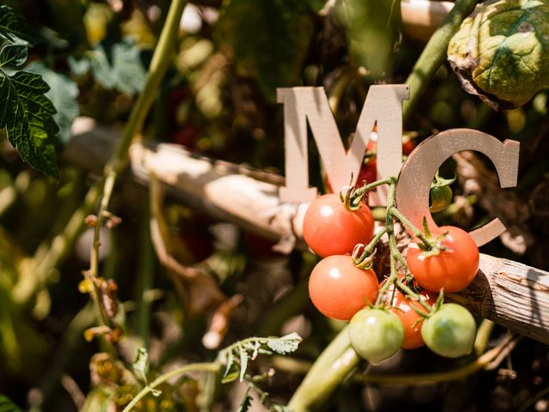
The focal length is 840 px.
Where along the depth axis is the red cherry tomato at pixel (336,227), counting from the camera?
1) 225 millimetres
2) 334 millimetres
2)
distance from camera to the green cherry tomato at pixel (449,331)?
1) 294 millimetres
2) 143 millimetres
1)
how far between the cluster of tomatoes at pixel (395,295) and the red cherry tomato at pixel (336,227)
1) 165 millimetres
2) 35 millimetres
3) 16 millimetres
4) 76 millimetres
2)
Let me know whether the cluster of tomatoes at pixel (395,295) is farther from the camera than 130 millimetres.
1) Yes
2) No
1)
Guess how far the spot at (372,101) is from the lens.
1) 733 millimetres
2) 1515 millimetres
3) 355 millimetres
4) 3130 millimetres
3)
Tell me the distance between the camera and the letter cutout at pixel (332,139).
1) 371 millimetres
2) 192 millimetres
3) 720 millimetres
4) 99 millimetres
1)
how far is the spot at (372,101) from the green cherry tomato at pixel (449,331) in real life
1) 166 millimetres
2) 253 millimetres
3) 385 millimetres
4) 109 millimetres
4)
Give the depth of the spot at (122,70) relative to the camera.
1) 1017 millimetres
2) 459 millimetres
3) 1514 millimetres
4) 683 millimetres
2)
